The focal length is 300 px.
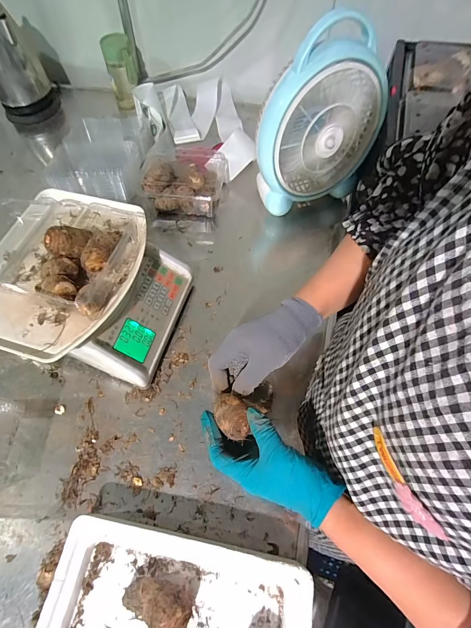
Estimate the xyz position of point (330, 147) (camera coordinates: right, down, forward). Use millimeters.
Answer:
(157, -270, 594)

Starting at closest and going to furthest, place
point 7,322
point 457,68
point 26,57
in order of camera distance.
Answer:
point 7,322 → point 457,68 → point 26,57

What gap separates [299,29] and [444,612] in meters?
1.126

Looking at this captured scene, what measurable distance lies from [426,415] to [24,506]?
49.5cm

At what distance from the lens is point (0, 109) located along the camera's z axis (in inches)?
33.84

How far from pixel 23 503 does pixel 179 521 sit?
22.5cm

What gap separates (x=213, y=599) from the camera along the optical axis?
0.981ft

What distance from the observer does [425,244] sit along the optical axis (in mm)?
216

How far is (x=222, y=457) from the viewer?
0.949 ft

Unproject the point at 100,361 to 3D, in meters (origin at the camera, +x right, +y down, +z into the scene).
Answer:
(-0.203, 0.079, 0.419)

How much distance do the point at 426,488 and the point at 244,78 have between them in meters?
1.034

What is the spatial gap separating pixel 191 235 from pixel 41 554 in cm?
60.6

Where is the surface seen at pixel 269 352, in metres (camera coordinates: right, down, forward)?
(0.035, 0.051, 0.331)

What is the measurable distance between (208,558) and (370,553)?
0.629 ft

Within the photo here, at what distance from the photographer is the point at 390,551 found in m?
0.231

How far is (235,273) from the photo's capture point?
0.612 meters

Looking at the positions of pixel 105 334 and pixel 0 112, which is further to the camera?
pixel 0 112

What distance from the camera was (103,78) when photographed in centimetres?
89.7

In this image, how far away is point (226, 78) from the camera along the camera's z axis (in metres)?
0.909

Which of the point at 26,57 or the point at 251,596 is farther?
the point at 26,57

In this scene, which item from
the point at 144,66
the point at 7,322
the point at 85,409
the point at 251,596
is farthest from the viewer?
the point at 144,66

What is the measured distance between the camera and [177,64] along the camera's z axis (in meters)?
1.060

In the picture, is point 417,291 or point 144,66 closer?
point 417,291
